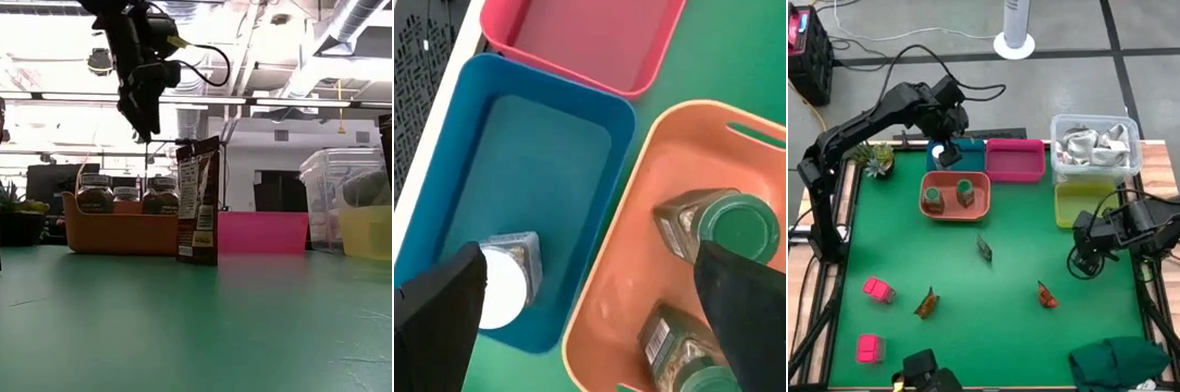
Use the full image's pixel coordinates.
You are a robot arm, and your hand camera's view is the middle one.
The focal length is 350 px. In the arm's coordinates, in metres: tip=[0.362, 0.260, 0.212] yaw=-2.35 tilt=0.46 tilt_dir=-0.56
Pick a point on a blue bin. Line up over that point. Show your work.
Blue bin: pixel (532, 142)
Going straight down, the gripper lands at: (594, 246)
Offset right in the picture ≈ -0.052 m
Offset up in the picture ≈ 0.087 m
Picture right, in the arm's axes = (cos(yaw), sin(yaw)) = (cos(-2.35), sin(-2.35)) = (-0.703, -0.711)
Picture up, in the arm's axes = (-sin(yaw), cos(yaw)) = (0.711, -0.703)
Move = offset right × picture right + offset up × picture up = -0.052 × (-0.703, -0.711) + 0.087 × (0.711, -0.703) = (0.098, -0.024) m
Goal = tip + move = (0.362, 0.260) + (0.098, -0.024) = (0.460, 0.236) m
Distance to move = √(0.098² + (-0.024)²) = 0.101 m
Lined up to begin with (within 0.02 m)? 0.101 ≥ 0.02, so no
